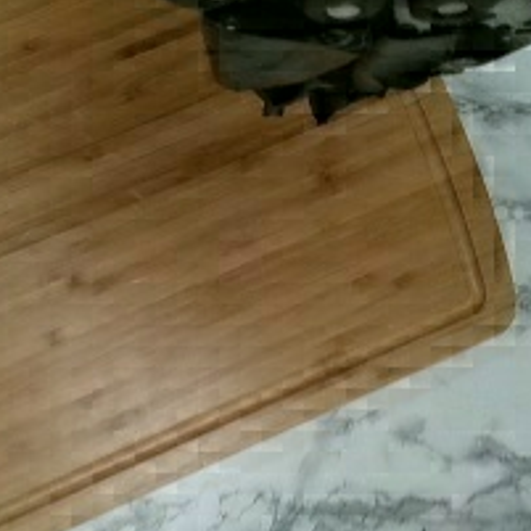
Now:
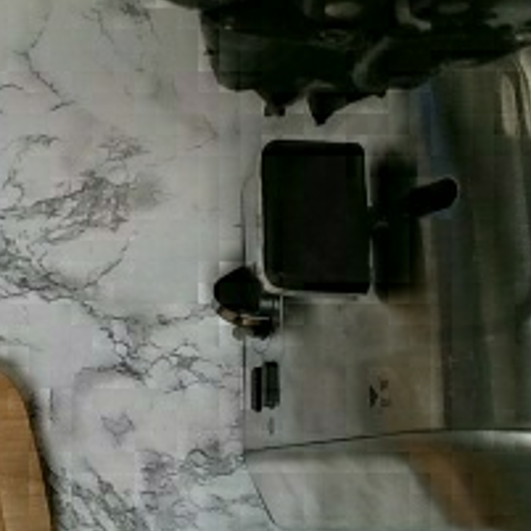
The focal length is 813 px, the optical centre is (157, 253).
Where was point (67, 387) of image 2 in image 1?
out of view
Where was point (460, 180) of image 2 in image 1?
out of view
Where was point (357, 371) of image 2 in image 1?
out of view
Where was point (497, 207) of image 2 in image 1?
out of view
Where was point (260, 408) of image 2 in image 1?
out of view
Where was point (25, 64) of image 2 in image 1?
out of view
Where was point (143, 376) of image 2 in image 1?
out of view
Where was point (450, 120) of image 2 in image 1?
out of view
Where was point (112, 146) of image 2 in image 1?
out of view
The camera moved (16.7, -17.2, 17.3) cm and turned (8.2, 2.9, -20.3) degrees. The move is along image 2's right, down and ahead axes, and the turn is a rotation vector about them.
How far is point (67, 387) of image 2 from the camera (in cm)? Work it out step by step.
Match in image 1: out of view, so can't triangulate
Depth ≈ 33.1 cm
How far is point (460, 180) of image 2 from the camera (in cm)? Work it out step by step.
Match in image 1: out of view, so can't triangulate
Depth ≈ 18.6 cm
